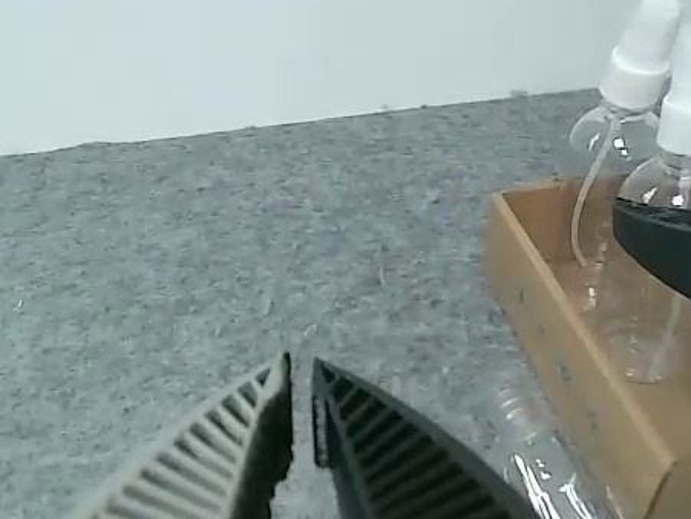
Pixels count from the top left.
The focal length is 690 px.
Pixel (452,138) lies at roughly 21.3 in from the camera.
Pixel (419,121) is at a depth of 22.1 in.
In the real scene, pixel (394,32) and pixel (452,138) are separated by 4.0 in, point to point.
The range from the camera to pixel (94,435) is 13.6 in.
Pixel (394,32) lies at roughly 22.2 in from the camera.
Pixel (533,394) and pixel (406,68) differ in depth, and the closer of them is pixel (533,394).
